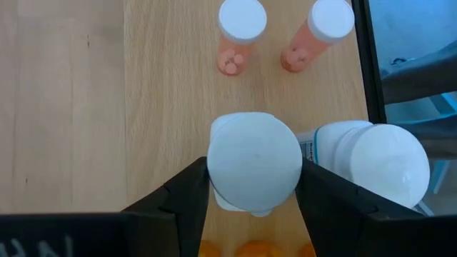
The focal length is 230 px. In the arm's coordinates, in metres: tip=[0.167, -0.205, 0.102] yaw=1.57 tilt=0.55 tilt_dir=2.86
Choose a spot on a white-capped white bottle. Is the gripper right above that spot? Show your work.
White-capped white bottle: at (254, 160)
Where the gripper would land: (251, 170)
Error right in the image ≈ -0.004 m
Error up in the image ≈ 0.004 m
Image right, in the arm's axes = (cos(yaw), sin(yaw)) = (cos(1.57), sin(1.57)) = (0.001, 1.000)
Image up, in the arm's axes = (-sin(yaw), cos(yaw)) = (-1.000, 0.001)
Move = error right × image right + error up × image up = -0.004 × (0.001, 1.000) + 0.004 × (-1.000, 0.001) = (-0.004, -0.004) m
Goal = tip + move = (0.167, -0.205) + (-0.004, -0.004) = (0.163, -0.209) m
Length of the move = √((-0.004)² + (-0.004)²) = 0.006 m
Lined up (within 0.02 m)? 0.006 < 0.02, so yes
